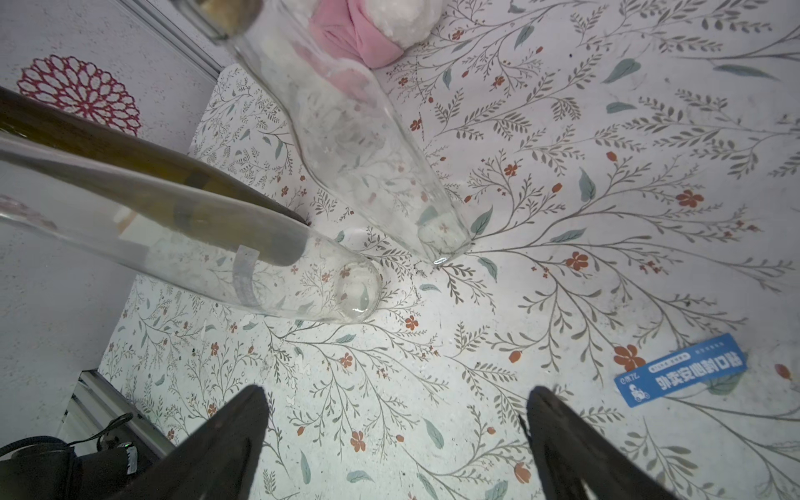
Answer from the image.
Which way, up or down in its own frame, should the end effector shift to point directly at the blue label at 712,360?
Down
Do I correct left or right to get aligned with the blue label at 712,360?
Right
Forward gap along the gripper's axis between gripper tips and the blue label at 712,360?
78 millimetres
